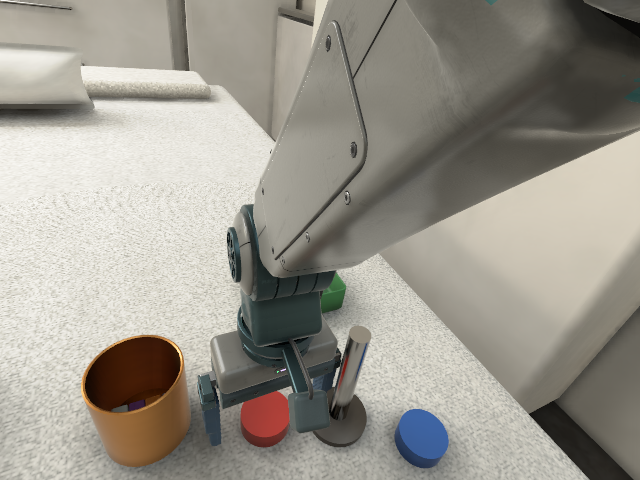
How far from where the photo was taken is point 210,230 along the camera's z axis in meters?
0.713

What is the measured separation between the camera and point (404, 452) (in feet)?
1.302

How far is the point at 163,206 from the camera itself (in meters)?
0.763

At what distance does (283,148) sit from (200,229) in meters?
0.597

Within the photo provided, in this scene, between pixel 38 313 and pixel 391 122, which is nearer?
pixel 391 122

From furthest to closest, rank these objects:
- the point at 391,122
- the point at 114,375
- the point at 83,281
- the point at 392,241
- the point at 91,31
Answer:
the point at 91,31
the point at 83,281
the point at 114,375
the point at 392,241
the point at 391,122

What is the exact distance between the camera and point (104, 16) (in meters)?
2.172

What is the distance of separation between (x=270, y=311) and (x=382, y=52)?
22.1 centimetres

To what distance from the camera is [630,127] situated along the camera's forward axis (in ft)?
0.212

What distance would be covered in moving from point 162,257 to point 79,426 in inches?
11.68

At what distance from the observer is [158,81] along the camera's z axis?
54.01 inches

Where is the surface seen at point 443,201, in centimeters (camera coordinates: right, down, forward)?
(3.7, -1.2, 10.8)

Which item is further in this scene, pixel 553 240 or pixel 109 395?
pixel 553 240

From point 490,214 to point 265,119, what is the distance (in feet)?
7.690

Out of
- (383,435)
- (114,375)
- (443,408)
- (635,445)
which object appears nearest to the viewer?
(114,375)

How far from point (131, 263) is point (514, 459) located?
2.014 ft

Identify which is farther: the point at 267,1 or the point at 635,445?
the point at 267,1

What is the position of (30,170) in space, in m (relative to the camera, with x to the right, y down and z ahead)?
(-0.658, -0.158, 0.814)

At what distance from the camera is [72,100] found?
43.50 inches

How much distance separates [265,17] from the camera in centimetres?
257.2

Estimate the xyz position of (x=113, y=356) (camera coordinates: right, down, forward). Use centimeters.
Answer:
(-21.2, 11.9, 36.7)

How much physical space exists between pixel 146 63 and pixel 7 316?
241.6 centimetres

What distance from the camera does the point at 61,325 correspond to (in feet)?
1.593
